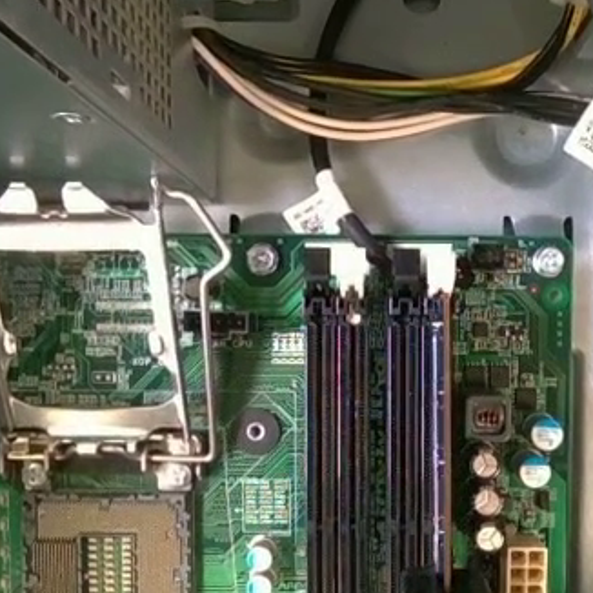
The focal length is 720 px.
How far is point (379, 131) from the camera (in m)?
0.181
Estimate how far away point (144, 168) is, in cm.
14.4
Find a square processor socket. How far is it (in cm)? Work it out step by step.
Pixel: (110, 559)
Opposite edges: (30, 575), (190, 575)
Size in pixels = 190 - 30 = 160 px
True size ~ 4.0 cm
Distance = focal length * true size / size in pixels = 720 * 4.0 / 160 = 18.0 cm
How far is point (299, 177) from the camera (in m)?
0.188
